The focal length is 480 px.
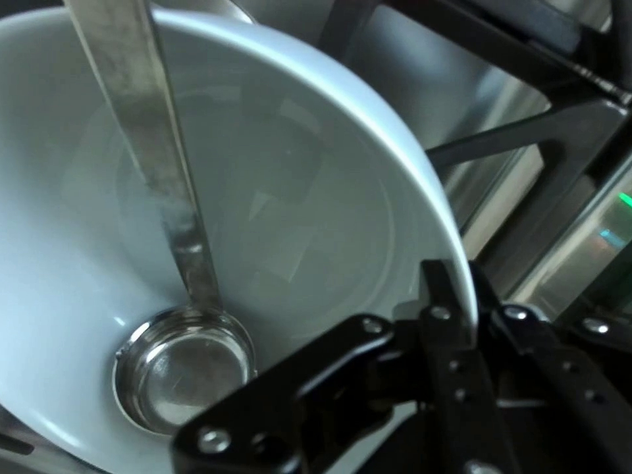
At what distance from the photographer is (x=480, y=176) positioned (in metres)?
0.210

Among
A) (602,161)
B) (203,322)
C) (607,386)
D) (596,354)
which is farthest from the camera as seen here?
(203,322)

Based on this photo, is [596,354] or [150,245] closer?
[596,354]

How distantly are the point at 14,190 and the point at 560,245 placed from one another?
0.221 meters

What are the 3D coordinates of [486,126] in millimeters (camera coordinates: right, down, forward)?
(75, -48, 206)

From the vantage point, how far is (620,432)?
0.073m

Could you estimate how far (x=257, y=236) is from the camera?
213 mm

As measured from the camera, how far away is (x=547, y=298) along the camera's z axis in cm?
23.5

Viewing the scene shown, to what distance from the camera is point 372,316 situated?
12.2 cm

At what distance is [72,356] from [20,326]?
2.4 centimetres

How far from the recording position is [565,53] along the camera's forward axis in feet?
0.565

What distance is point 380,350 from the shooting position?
4.51 inches

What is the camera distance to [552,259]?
0.722 ft

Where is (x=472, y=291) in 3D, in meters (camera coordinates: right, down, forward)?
(0.043, 0.015, 0.130)

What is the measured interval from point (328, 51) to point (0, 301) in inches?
6.03

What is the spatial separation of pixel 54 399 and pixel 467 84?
208 mm

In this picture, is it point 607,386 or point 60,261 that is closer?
point 607,386

